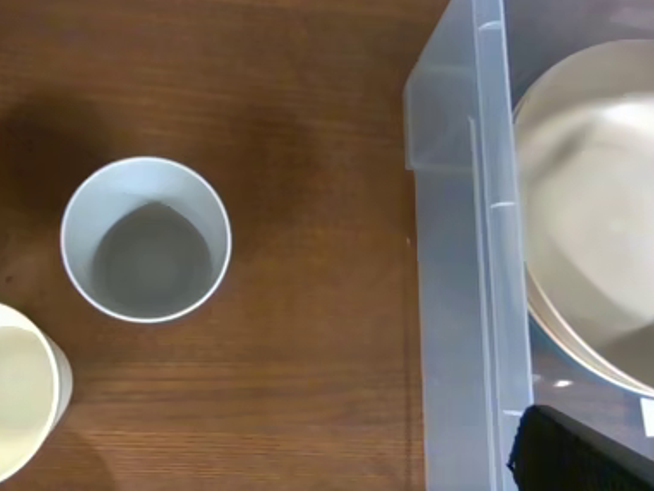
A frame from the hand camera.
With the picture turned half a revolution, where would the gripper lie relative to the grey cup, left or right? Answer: Left
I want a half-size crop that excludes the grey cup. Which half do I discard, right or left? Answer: Left
